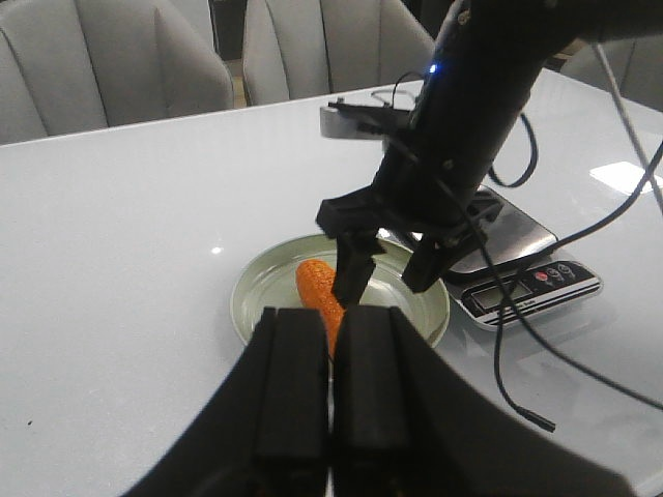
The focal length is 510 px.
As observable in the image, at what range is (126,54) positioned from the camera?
1.070 m

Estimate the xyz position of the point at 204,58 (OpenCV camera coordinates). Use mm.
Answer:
(-267, -349, 1067)

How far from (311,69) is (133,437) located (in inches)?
40.54

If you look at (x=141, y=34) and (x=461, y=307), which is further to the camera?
(x=141, y=34)

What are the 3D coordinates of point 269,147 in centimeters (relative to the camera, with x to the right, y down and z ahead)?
(-9.8, -12.2, 79.4)

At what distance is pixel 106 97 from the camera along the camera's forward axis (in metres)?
1.094

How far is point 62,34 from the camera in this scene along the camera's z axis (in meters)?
1.022

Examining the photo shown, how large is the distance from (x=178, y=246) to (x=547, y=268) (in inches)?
15.48

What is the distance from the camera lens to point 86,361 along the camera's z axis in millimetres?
438

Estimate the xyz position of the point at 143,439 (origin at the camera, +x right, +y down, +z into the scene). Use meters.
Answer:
(-0.139, 0.158, 0.378)

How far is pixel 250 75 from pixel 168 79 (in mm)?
173

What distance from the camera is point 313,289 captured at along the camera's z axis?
449mm

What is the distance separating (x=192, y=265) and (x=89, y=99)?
27.87 inches

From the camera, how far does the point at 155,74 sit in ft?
3.570

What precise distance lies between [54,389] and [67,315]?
90 mm

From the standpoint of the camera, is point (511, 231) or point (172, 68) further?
point (172, 68)

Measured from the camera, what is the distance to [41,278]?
0.532 meters

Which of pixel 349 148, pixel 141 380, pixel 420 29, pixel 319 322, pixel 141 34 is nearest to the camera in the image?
pixel 319 322

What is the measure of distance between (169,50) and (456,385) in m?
1.121

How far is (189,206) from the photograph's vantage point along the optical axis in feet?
2.134

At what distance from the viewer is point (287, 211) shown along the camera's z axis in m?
0.637

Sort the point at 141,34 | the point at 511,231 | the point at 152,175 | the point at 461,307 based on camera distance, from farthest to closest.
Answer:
the point at 141,34
the point at 152,175
the point at 511,231
the point at 461,307

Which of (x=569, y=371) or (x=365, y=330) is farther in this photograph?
(x=569, y=371)
